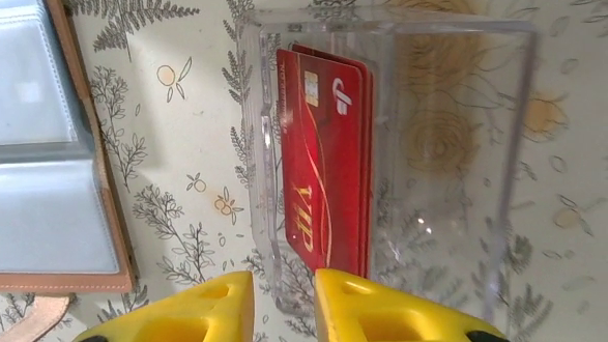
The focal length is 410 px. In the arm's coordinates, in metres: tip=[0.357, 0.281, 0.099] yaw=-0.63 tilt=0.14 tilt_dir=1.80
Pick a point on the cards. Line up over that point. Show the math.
Cards: pixel (326, 166)
Going straight down, the gripper lands at: (299, 175)
Error right in the image ~ 0.010 m
Error up in the image ~ 0.010 m
Image right, in the arm's axes = (cos(yaw), sin(yaw)) = (cos(-0.63), sin(-0.63)) = (0.808, -0.589)
Image up, in the arm's axes = (-sin(yaw), cos(yaw)) = (0.589, 0.808)
Move = error right * image right + error up * image up = 0.010 * (0.808, -0.589) + 0.010 * (0.589, 0.808) = (0.014, 0.002) m
Target = tip + move = (0.357, 0.281) + (0.014, 0.002) = (0.371, 0.283) m
Distance to move = sqrt(0.014**2 + 0.002**2) = 0.014 m
Already lined up (within 0.02 m)? 0.014 < 0.02, so yes
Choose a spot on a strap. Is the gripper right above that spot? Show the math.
Strap: pixel (18, 337)
Going straight down, the gripper lands at: (299, 175)
Error right in the image ~ -0.138 m
Error up in the image ~ -0.093 m
Image right, in the arm's axes = (cos(yaw), sin(yaw)) = (cos(-0.63), sin(-0.63)) = (0.808, -0.589)
Image up, in the arm's axes = (-sin(yaw), cos(yaw)) = (0.589, 0.808)
Move = error right * image right + error up * image up = -0.138 * (0.808, -0.589) + (-0.093) * (0.589, 0.808) = (-0.166, 0.006) m
Target = tip + move = (0.357, 0.281) + (-0.166, 0.006) = (0.191, 0.287) m
Distance to move = sqrt((-0.166)**2 + 0.006**2) = 0.166 m
Lined up (within 0.02 m)? 0.166 >= 0.02, so no
